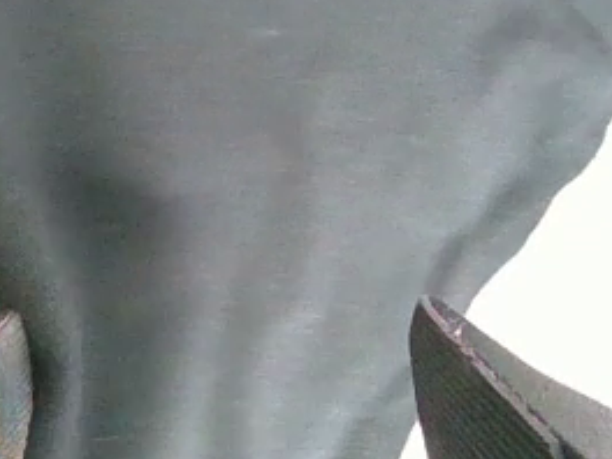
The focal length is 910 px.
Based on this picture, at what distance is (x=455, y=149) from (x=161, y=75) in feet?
0.32

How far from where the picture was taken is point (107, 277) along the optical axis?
0.530 feet

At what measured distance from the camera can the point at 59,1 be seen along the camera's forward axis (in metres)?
0.14

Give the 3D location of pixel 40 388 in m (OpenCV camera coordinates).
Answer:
(-0.047, 0.028, 0.157)

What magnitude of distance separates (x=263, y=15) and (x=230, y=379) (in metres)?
0.08

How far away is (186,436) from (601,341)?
0.24 meters

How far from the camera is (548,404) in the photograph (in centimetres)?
10.1

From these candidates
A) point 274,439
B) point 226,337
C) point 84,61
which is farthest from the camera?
point 274,439

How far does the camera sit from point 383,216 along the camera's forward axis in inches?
8.94

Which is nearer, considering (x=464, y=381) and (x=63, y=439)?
(x=464, y=381)

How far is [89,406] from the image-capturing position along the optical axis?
0.552 feet

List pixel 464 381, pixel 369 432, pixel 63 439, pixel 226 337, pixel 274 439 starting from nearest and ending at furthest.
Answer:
pixel 464 381, pixel 63 439, pixel 226 337, pixel 274 439, pixel 369 432

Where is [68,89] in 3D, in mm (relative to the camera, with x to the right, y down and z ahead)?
(-38, -23, 143)

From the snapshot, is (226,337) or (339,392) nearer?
(226,337)

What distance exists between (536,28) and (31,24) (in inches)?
5.62

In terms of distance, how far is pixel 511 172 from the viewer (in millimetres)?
261

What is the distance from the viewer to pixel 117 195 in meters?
0.16

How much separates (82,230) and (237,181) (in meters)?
0.04

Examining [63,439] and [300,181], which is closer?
[63,439]

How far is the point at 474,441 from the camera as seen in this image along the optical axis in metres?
0.11

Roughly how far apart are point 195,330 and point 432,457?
0.06 m

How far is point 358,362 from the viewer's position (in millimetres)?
249

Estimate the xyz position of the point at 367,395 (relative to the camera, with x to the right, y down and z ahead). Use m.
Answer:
(0.017, 0.047, 0.261)
